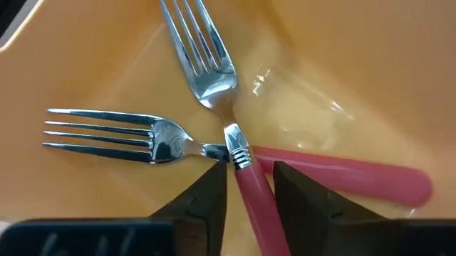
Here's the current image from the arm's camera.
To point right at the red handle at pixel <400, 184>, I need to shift 0.077 metres to the right and 0.011 metres down.
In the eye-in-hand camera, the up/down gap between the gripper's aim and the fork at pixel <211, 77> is 0.040 metres up.
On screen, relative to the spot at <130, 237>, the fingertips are higher.
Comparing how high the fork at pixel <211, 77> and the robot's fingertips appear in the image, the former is higher.
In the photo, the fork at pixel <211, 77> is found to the left of the gripper.
